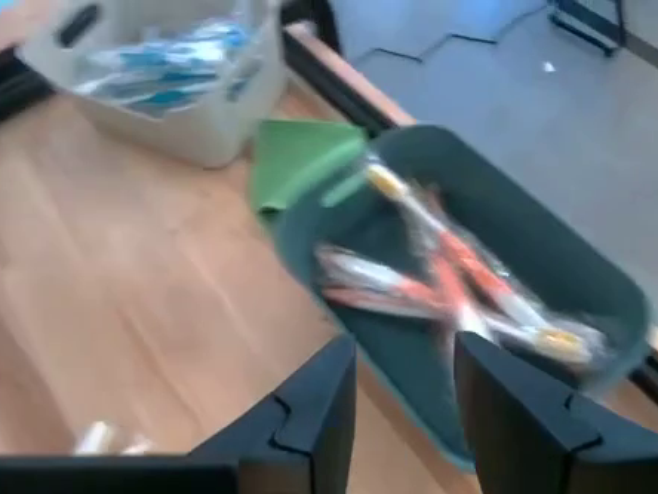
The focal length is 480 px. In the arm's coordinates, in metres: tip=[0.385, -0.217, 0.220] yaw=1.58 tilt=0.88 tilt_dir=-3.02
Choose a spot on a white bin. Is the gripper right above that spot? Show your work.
White bin: at (200, 132)
Where the gripper would land: (428, 468)
Offset right in the image ~ -0.166 m
Offset up in the image ~ 0.244 m
Image right, in the arm's axes = (cos(yaw), sin(yaw)) = (cos(1.58), sin(1.58)) = (-0.009, 1.000)
Image up, in the arm's axes = (-sin(yaw), cos(yaw)) = (-1.000, -0.009)
Move = offset right * image right + offset up * image up = -0.166 * (-0.009, 1.000) + 0.244 * (-1.000, -0.009) = (-0.243, -0.168) m
Target = tip + move = (0.385, -0.217) + (-0.243, -0.168) = (0.142, -0.385) m
Distance to move = sqrt((-0.243)**2 + (-0.168)**2) = 0.295 m
Lined up (within 0.02 m)? 0.295 >= 0.02, so no
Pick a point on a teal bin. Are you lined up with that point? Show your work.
Teal bin: at (343, 214)
Where the gripper would land: (428, 468)
Offset right in the image ~ -0.050 m
Offset up in the image ~ 0.162 m
Image right, in the arm's axes = (cos(yaw), sin(yaw)) = (cos(1.58), sin(1.58)) = (-0.009, 1.000)
Image up, in the arm's axes = (-sin(yaw), cos(yaw)) = (-1.000, -0.009)
Move = offset right * image right + offset up * image up = -0.050 * (-0.009, 1.000) + 0.162 * (-1.000, -0.009) = (-0.162, -0.051) m
Target = tip + move = (0.385, -0.217) + (-0.162, -0.051) = (0.223, -0.268) m
Distance to move = sqrt((-0.162)**2 + (-0.051)**2) = 0.170 m
Lined up (within 0.02 m)? 0.170 >= 0.02, so no
